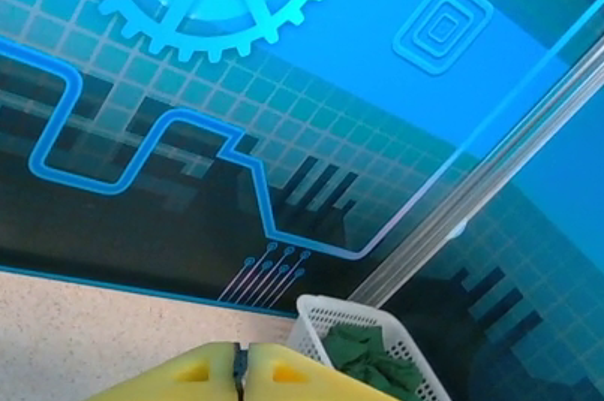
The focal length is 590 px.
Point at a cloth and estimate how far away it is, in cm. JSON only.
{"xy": [355, 349], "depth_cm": 92.7}
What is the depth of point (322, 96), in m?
0.76
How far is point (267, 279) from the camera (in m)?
0.97
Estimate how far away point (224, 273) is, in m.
0.92
